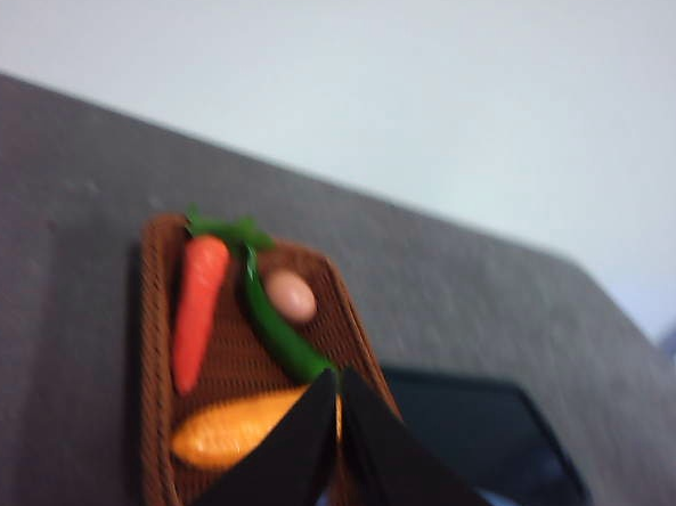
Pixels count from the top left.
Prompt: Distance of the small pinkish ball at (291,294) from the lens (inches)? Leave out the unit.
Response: 19.6

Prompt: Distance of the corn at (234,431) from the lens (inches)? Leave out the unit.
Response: 13.3

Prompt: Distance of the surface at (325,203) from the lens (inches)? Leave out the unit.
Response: 31.7

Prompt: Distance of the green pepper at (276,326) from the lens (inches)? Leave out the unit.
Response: 18.4

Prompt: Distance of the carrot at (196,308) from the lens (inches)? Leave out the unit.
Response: 16.5

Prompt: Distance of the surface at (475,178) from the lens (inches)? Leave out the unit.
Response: 38.7

